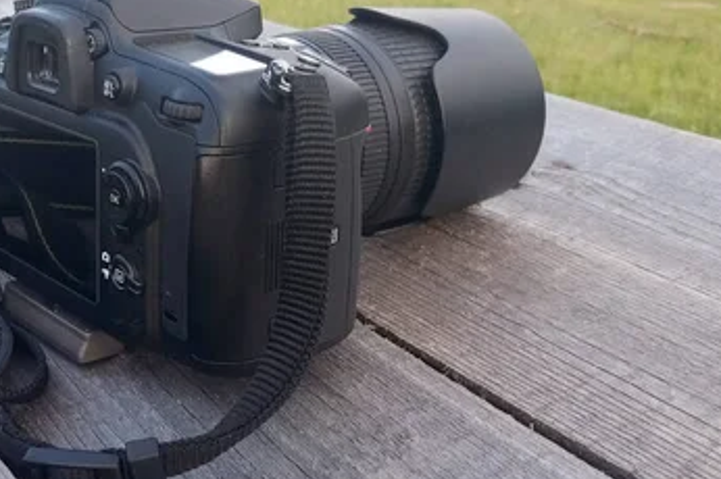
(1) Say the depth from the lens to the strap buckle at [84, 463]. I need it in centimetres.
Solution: Approximately 38.8 cm.
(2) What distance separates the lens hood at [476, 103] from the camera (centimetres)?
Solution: It's about 54.9 cm away.
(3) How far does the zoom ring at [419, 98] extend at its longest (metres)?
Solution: 0.075 m, roughly.
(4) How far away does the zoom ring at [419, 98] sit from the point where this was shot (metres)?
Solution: I'd say 0.548 m.
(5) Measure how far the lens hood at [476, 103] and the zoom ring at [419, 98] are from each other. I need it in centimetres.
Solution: Best guess: 2.4 cm.
